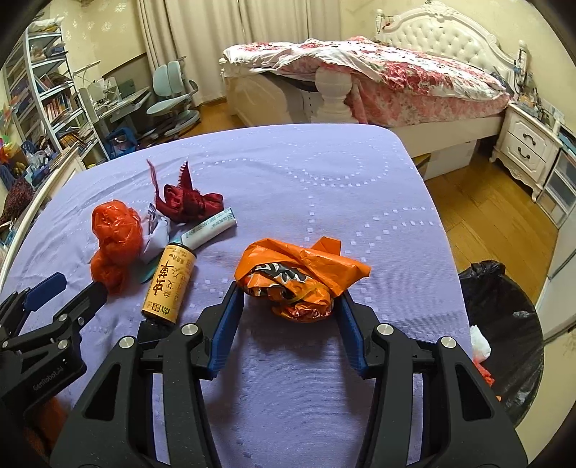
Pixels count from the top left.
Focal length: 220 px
the crumpled orange plastic bag at x=299, y=274 / pixel x=282, y=406 distance (centimeters): 7.0
floral quilt pixel: x=396, y=72
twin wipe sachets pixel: Not found.
